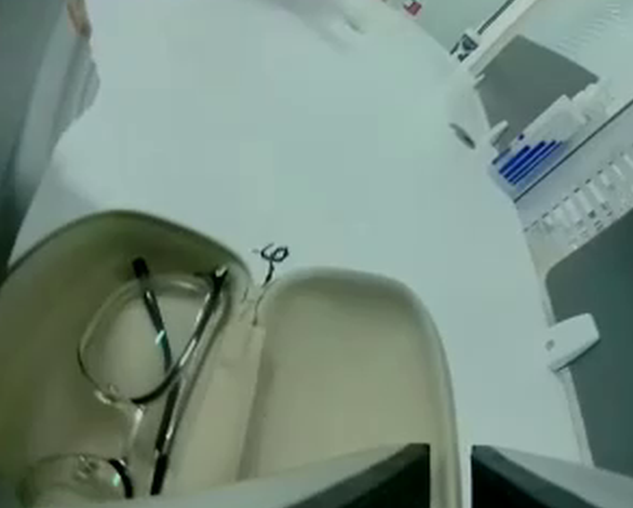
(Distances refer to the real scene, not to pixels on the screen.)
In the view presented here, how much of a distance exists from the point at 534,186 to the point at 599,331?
342 millimetres

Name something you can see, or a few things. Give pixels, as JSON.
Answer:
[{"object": "glasses case", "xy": [344, 377]}]

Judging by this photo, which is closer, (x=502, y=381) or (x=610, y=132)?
(x=502, y=381)

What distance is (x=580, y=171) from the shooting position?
38.2cm

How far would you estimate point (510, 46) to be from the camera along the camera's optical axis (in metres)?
0.88

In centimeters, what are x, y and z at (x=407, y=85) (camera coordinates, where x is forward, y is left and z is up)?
(57.3, -15.1, 32.3)

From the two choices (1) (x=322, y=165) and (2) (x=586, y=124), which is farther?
(2) (x=586, y=124)

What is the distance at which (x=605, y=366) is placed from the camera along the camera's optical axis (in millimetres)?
189

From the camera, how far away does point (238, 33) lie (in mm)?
393

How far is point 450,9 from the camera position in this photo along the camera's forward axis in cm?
180.2

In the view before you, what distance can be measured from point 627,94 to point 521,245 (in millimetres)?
310

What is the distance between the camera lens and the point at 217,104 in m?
0.29

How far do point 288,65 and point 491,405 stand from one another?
42.3cm

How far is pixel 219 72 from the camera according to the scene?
0.32m

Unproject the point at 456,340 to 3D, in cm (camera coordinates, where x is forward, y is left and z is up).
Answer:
(23.0, -10.5, -6.8)

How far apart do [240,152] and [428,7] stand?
1253 millimetres

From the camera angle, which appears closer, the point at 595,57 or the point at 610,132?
the point at 610,132

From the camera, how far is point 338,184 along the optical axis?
0.966 ft
